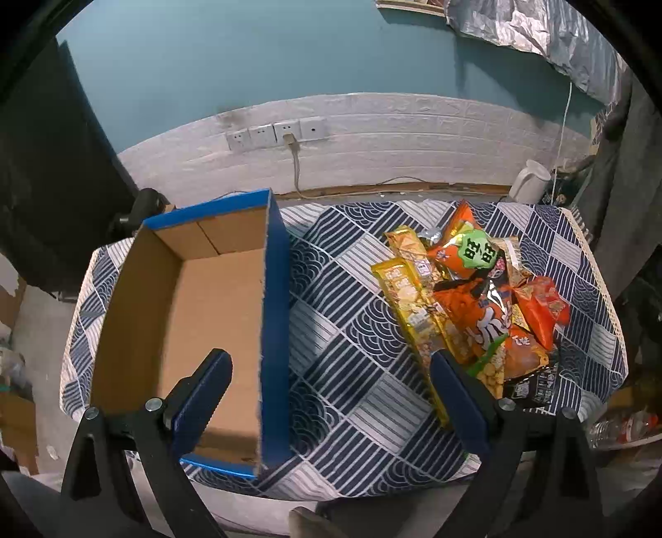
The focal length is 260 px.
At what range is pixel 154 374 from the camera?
29.2 cm

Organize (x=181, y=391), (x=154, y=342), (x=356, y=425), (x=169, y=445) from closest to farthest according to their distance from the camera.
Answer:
(x=169, y=445)
(x=181, y=391)
(x=356, y=425)
(x=154, y=342)

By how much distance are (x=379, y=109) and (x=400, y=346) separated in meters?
0.73

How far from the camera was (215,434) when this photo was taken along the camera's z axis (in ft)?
0.83

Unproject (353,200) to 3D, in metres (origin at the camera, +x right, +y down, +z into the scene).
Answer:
(0.091, -0.308, 0.951)

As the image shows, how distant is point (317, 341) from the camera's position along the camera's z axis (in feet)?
0.98

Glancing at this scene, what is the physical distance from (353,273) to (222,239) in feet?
0.68

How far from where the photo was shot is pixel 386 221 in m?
0.38

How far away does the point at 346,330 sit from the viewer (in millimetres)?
304

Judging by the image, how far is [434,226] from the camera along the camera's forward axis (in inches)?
15.15

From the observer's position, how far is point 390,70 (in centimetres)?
54.6

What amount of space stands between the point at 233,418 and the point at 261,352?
0.15m

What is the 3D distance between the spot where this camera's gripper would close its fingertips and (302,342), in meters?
0.18

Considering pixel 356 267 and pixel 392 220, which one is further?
pixel 392 220

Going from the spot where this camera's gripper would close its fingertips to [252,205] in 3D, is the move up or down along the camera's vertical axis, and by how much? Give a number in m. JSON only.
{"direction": "up", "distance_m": 0.131}

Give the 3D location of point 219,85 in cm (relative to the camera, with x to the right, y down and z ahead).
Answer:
(-33.9, -59.3, 55.5)

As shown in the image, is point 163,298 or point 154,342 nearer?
point 154,342

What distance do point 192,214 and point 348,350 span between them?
0.28 metres

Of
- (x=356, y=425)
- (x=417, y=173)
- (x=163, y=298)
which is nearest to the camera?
(x=356, y=425)

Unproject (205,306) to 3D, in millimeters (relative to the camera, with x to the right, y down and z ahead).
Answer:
(-188, 41, 352)

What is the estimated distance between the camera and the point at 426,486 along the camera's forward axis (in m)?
0.19

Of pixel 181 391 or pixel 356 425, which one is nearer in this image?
pixel 181 391

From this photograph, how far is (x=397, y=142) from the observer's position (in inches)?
30.46

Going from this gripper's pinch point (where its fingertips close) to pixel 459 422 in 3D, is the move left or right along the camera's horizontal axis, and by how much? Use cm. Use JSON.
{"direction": "right", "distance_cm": 4.8}

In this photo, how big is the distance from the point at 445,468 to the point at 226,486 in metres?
0.26

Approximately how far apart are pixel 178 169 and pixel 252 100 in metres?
0.41

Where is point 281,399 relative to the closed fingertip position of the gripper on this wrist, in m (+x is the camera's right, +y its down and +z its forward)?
(-0.048, 0.088, 0.105)
